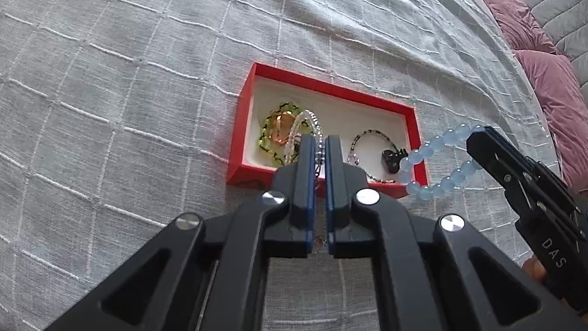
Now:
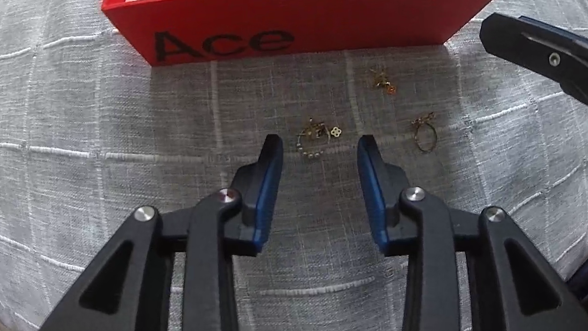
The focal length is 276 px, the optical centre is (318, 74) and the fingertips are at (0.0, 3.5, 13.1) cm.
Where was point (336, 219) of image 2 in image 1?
[321, 285]
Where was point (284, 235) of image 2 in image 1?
[293, 291]
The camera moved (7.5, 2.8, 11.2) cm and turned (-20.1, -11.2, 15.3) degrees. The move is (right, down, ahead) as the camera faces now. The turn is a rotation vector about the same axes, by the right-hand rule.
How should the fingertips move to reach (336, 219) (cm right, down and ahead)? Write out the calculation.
Same point in image 1: (321, 285)
Lens distortion: too large to triangulate
Depth ≈ 11.8 cm
Right of the camera ≈ 0.8 cm
Down from the camera ≈ 6.9 cm
Offset = (right, down, depth) - fingertips = (0.8, 6.9, 11.8) - (0.0, 3.5, 13.1) = (0.8, 3.4, -1.3) cm
Would closing now pinch that exact spot? no
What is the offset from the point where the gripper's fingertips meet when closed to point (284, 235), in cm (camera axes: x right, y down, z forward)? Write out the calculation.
Same point in image 1: (293, 291)
Lens distortion: too large to triangulate
Depth ≈ 11.2 cm
Right of the camera ≈ -1.6 cm
Down from the camera ≈ 7.5 cm
Offset = (right, down, depth) - fingertips = (-1.6, 7.5, 11.2) - (0.0, 3.5, 13.1) = (-1.6, 4.0, -1.9) cm
Would closing now pinch that exact spot? no
